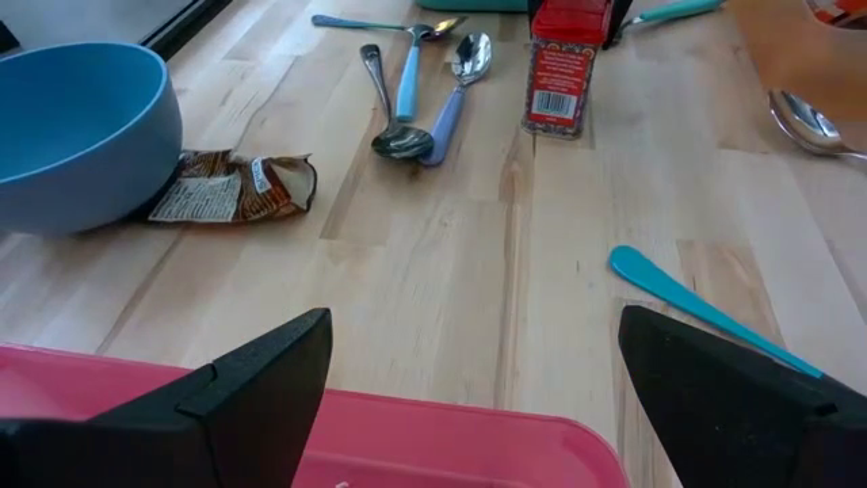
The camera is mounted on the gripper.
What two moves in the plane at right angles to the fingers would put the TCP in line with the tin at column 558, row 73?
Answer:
right 7.2 cm and up 6.5 cm
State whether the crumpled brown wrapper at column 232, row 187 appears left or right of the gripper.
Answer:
left
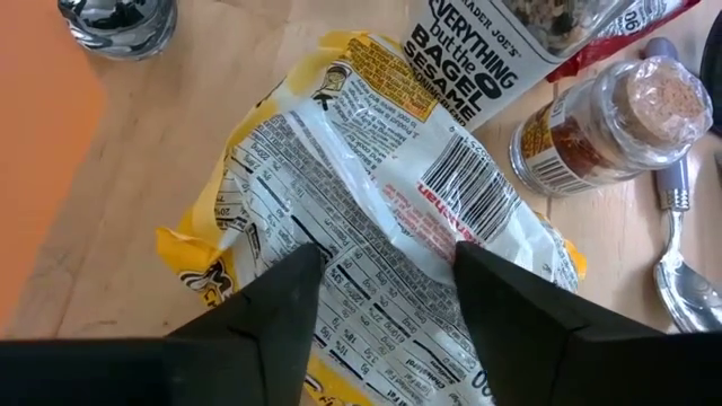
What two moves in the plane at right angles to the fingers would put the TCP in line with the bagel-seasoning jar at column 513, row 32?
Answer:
right 2.8 cm and up 6.3 cm
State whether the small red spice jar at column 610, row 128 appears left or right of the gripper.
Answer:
right
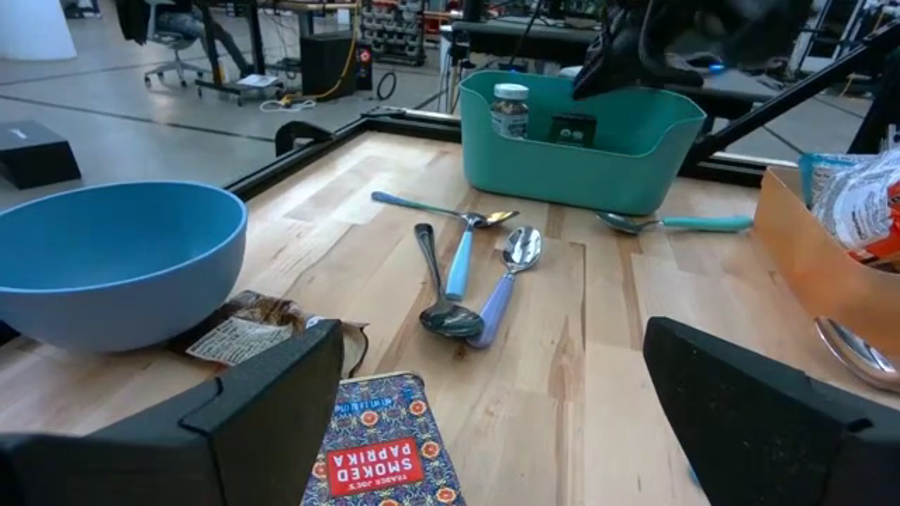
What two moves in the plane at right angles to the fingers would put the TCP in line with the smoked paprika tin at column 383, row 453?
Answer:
left 4.0 cm and down 8.7 cm
